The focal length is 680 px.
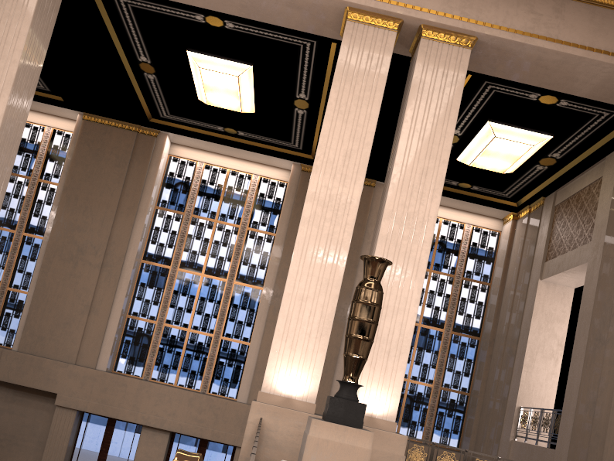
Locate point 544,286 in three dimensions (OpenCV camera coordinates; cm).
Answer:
(478, 114, 1378)

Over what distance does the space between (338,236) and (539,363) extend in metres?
6.71

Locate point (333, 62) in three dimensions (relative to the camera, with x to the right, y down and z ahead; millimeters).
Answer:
(422, -2659, 11212)

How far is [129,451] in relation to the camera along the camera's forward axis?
1462cm

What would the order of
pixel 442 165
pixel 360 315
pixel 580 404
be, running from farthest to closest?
pixel 580 404 > pixel 442 165 > pixel 360 315

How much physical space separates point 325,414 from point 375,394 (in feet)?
5.34

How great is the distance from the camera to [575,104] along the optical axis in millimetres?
11017

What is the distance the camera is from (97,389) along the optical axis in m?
14.4

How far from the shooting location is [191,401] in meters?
14.4

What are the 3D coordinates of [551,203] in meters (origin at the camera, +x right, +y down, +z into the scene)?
(5.04, -0.55, 14.26)

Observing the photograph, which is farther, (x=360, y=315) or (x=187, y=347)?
(x=187, y=347)

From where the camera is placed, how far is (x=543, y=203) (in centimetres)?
1473

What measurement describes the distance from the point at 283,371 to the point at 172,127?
899 centimetres

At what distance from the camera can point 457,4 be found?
9503 millimetres

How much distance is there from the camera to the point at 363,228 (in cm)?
1584

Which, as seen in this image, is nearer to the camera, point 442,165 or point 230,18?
point 442,165

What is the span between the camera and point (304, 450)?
670cm

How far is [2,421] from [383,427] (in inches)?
401

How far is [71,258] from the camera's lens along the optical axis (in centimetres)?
1529

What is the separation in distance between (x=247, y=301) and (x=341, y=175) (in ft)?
24.7

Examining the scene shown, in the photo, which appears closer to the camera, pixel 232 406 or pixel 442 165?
pixel 442 165

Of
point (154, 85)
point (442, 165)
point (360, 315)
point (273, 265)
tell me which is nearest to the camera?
point (360, 315)

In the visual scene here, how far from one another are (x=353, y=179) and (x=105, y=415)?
8.50 metres
